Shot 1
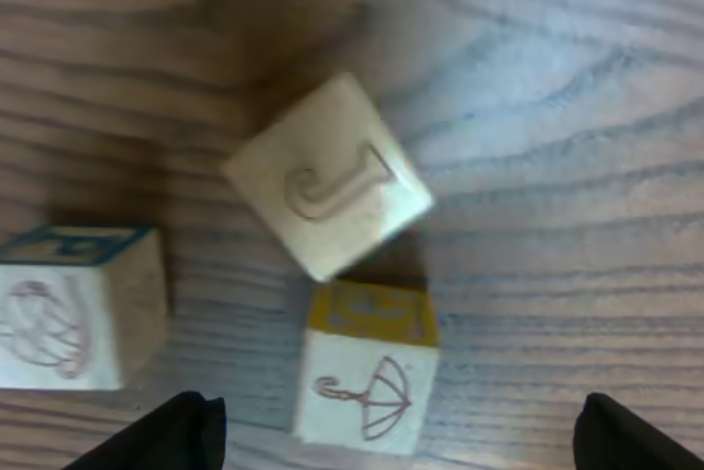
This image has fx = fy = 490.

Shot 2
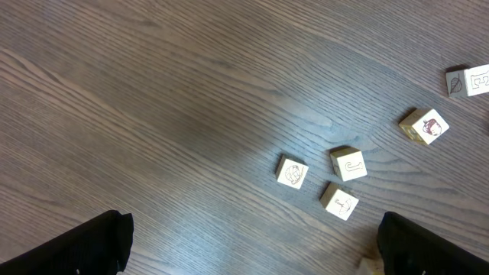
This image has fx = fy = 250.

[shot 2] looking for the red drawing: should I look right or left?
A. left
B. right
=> B.
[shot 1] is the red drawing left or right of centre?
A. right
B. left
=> B.
